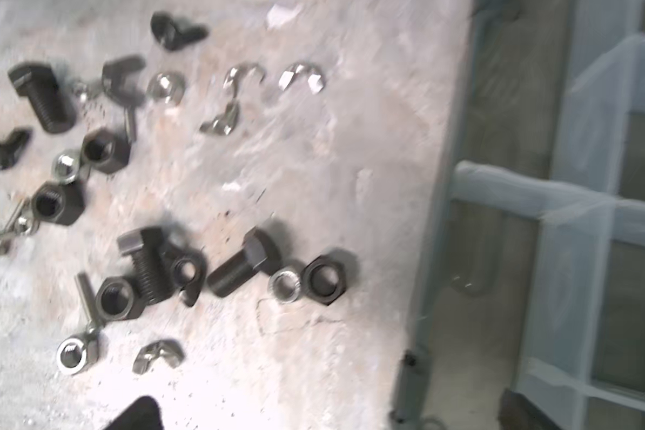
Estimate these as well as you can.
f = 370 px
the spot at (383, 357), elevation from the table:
0.0 cm
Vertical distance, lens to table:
21.6 cm
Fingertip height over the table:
11.3 cm
